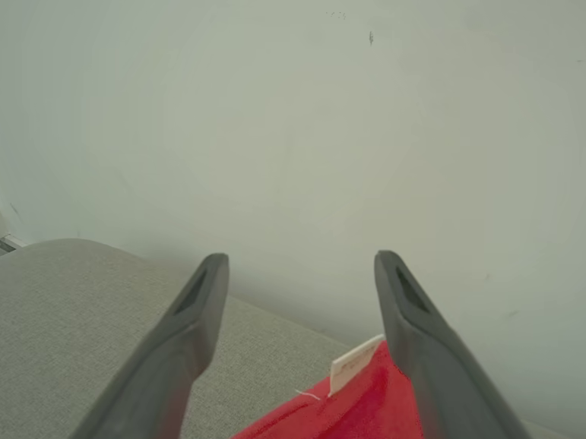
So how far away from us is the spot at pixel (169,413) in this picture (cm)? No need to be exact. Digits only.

7

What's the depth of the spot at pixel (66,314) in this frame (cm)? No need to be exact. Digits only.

36

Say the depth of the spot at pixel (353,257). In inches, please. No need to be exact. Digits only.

17

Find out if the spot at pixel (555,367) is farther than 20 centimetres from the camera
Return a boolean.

true

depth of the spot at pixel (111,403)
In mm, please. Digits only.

64

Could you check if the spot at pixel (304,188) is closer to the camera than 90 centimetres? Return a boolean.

true

